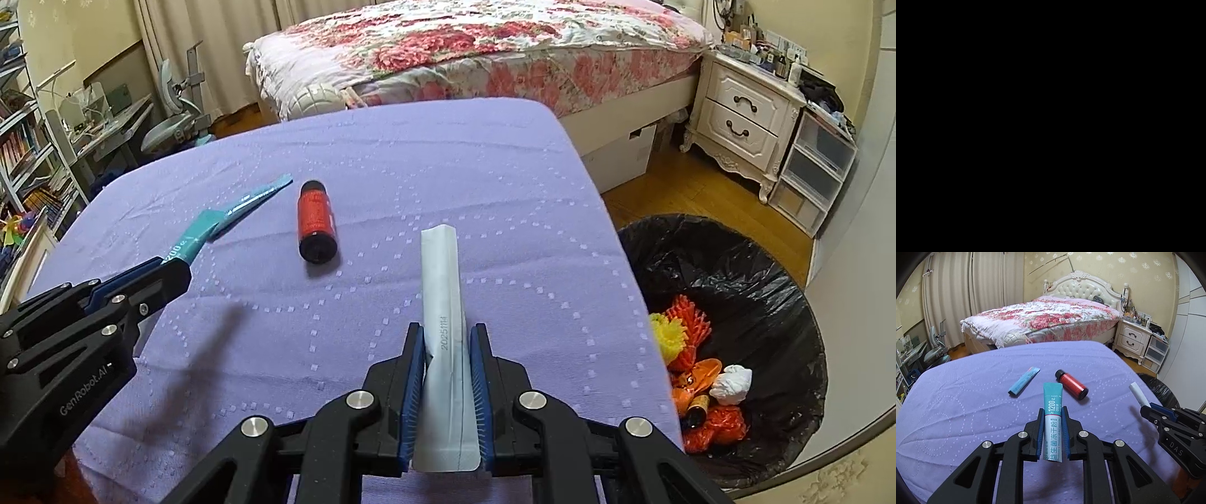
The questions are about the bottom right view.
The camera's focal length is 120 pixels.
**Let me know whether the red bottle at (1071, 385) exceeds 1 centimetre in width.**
yes

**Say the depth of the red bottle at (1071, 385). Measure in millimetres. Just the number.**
198

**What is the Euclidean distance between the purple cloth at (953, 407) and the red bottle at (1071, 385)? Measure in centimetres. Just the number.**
23.3

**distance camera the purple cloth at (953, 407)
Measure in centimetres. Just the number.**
17.2

